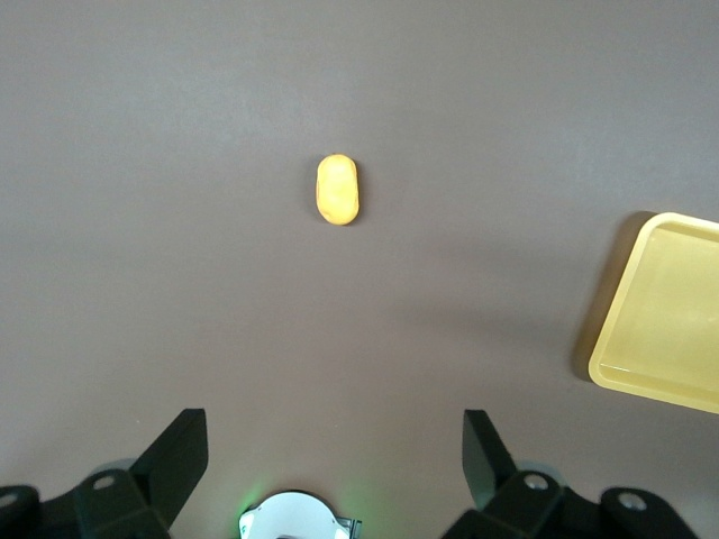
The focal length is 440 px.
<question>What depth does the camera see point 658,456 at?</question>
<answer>roughly 0.675m</answer>
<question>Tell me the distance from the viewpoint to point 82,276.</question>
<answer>roughly 0.654m</answer>
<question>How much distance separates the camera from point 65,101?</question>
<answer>roughly 0.598m</answer>
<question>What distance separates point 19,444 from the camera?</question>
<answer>roughly 0.726m</answer>
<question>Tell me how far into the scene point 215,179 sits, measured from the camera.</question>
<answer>roughly 0.612m</answer>
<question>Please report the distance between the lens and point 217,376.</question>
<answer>roughly 0.680m</answer>
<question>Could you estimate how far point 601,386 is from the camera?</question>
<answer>roughly 0.636m</answer>
